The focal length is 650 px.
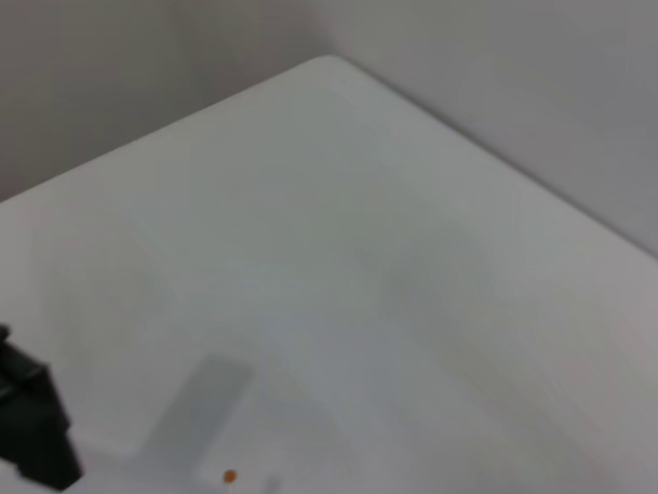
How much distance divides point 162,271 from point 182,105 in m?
0.671

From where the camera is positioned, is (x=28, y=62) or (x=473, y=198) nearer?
(x=473, y=198)

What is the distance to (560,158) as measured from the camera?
0.459 m

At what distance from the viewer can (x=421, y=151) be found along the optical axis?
22.27 inches

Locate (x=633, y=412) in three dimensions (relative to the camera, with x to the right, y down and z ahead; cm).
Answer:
(16.5, 9.0, 35.7)

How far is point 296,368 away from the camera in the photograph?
1.404 ft

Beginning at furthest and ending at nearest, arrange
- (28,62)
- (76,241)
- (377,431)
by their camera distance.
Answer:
(28,62), (76,241), (377,431)

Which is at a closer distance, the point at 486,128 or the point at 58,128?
the point at 486,128

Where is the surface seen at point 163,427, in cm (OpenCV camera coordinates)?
(-10.5, 11.4, 41.8)

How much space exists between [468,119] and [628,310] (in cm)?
21.0

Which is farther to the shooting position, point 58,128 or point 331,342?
point 58,128

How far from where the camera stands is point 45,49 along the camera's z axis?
952 millimetres

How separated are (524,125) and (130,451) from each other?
0.348m

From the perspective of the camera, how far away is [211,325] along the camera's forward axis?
0.472 m

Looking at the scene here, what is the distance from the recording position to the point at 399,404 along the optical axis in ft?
1.286

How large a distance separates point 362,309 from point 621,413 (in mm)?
172

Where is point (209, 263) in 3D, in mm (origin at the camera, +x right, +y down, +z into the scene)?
(-96, 13, 522)

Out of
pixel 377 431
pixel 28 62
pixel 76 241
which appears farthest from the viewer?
pixel 28 62

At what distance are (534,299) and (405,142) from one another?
0.212 m

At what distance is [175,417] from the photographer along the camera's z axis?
16.58 inches

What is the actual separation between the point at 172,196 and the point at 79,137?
542 millimetres

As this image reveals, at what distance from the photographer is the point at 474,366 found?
1.311 feet

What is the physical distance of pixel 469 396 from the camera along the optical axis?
38.6 cm
